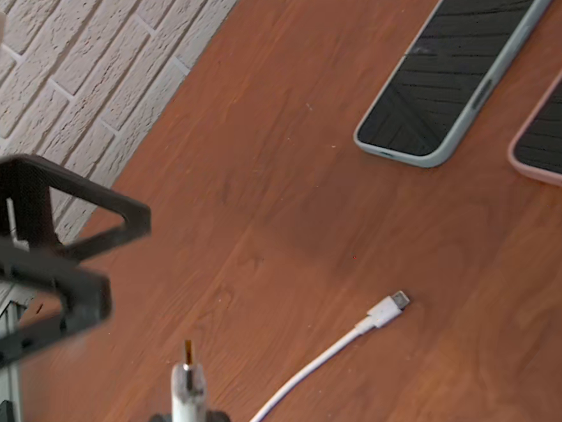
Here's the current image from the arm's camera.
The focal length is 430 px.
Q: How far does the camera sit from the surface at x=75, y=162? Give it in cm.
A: 64.7 centimetres
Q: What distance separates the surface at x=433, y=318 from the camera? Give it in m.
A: 0.258 metres
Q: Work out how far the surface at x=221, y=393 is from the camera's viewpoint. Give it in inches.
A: 12.4 inches
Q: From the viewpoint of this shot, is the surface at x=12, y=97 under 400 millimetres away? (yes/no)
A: no
